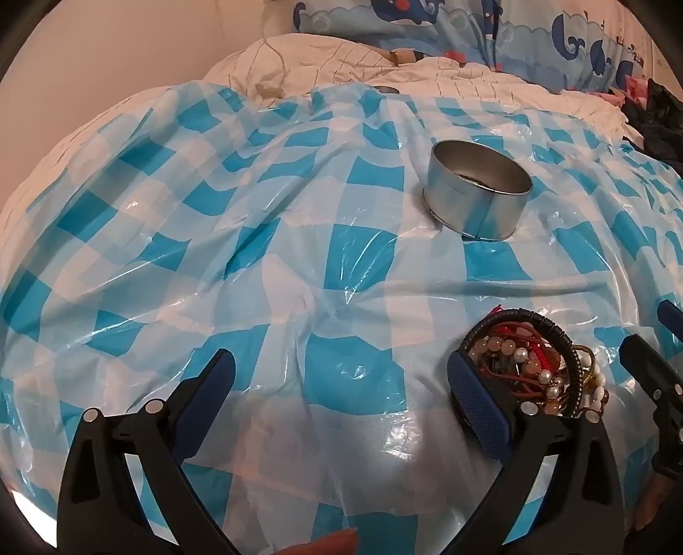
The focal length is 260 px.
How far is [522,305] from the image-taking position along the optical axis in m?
0.156

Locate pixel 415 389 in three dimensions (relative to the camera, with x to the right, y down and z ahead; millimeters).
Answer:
(41, 60, 128)

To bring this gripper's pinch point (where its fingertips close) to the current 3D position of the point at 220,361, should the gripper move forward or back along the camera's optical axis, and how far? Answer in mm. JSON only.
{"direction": "back", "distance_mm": 33}

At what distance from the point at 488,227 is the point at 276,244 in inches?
6.85

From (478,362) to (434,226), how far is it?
0.130 m

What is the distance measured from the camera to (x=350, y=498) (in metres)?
0.089

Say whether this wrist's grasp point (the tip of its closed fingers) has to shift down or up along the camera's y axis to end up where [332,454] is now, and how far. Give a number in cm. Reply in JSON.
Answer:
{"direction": "down", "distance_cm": 5.0}

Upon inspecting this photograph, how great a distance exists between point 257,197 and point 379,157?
0.153m

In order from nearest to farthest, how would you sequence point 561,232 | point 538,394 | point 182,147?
1. point 538,394
2. point 561,232
3. point 182,147

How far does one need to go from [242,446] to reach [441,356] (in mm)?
127

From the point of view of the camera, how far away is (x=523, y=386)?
100mm

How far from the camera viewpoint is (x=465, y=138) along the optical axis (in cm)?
31.6

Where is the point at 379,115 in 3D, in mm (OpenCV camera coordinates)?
(61, -244, 338)

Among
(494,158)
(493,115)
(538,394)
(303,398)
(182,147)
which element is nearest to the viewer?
(538,394)

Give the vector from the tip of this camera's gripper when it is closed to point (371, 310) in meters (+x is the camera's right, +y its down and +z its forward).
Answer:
(0.022, -0.013, 0.048)

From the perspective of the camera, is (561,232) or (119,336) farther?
(561,232)

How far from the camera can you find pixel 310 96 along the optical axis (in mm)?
474

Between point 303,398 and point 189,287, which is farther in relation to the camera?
point 189,287

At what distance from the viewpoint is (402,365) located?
146 mm

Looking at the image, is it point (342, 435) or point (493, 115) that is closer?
point (342, 435)

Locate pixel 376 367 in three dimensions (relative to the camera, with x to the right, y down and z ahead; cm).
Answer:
(2.1, 5.1, 14.2)

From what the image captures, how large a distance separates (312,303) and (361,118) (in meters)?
0.328

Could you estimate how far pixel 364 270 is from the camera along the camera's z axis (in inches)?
7.86

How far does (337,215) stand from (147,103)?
273mm

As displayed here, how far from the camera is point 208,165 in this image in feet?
0.972

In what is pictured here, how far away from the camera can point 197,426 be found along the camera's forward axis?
0.232ft

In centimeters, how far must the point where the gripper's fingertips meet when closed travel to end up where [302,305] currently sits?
4.3
